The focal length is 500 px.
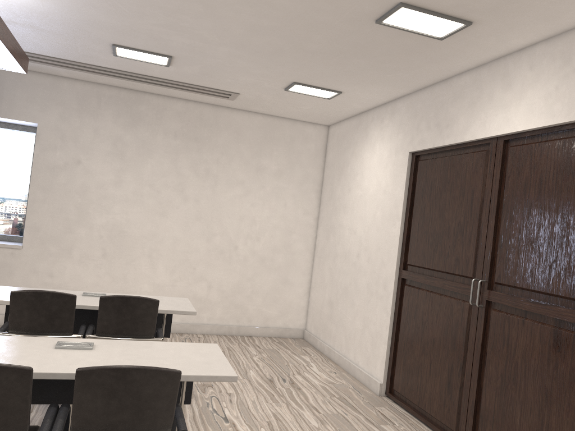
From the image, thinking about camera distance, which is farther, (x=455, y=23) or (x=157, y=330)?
(x=157, y=330)

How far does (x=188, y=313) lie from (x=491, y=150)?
2.58 m

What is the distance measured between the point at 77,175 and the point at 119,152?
56 cm

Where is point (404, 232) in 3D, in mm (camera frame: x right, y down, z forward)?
(1114, 162, 4760)

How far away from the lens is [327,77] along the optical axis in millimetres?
4673

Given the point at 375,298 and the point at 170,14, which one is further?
the point at 375,298

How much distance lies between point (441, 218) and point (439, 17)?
1720 mm

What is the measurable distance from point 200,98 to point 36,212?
234 centimetres

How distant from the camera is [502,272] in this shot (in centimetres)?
349

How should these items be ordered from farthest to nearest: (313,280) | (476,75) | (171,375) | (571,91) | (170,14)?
(313,280) > (476,75) > (170,14) > (571,91) > (171,375)

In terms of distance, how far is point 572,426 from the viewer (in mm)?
2830

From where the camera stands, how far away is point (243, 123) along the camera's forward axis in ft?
21.3

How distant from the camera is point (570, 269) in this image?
296cm

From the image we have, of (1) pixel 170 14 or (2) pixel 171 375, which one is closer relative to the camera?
(2) pixel 171 375

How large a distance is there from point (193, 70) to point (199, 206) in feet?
6.29

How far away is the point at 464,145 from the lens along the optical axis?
4.03 metres

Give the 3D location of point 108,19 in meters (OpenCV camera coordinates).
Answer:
(-1.39, -1.52, 3.85)

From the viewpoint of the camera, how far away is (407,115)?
4867 mm

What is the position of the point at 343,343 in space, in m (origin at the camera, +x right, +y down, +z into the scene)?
(0.63, 1.45, 5.64)

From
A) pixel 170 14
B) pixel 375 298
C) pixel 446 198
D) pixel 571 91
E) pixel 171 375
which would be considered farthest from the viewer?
pixel 375 298

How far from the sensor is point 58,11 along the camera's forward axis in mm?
3798

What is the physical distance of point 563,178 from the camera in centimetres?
309

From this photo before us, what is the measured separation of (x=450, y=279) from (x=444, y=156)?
106 centimetres
